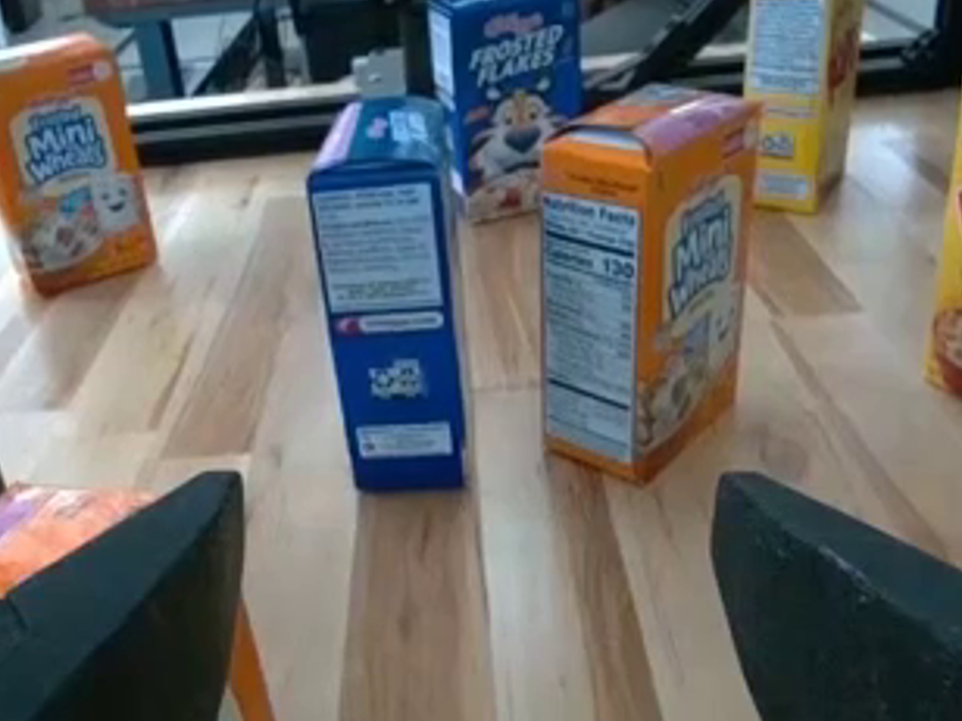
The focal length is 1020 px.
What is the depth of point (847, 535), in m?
0.088
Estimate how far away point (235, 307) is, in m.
0.524
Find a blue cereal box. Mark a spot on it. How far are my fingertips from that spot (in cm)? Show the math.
Where the fingertips would meet: pixel (494, 523), depth: about 11.0 cm
Blue cereal box: pixel (382, 226), depth: about 31.9 cm
Forward = object depth - fingertip depth = 31.9 - 11.0 = 20.9 cm
Right of the fingertips: about -1.6 cm
Down from the fingertips: about -5.7 cm
Total distance = sqrt(forward^2 + right^2 + down^2) = sqrt(20.9^2 + (-1.6)^2 + (-5.7)^2) = 21.7 cm
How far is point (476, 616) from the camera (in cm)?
31.3
